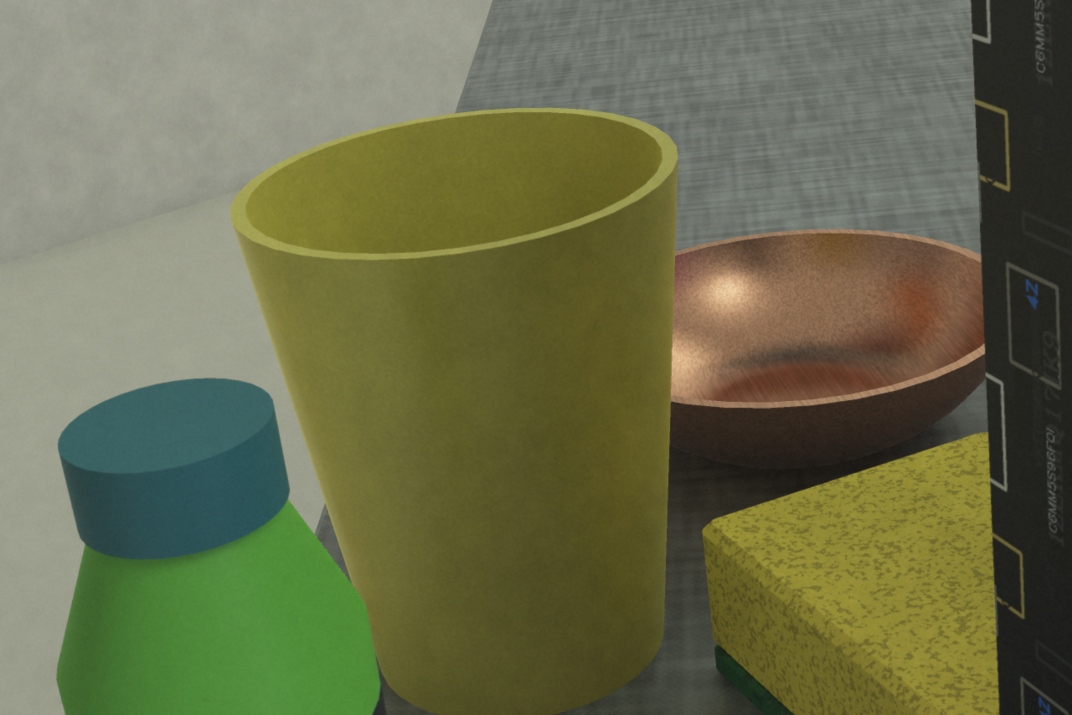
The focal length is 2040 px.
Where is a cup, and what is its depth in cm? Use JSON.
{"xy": [484, 389], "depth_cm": 37.3}
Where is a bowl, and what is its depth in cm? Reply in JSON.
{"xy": [820, 344], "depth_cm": 54.9}
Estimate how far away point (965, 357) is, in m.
0.471
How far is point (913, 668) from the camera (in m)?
0.349
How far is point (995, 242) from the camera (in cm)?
27.0
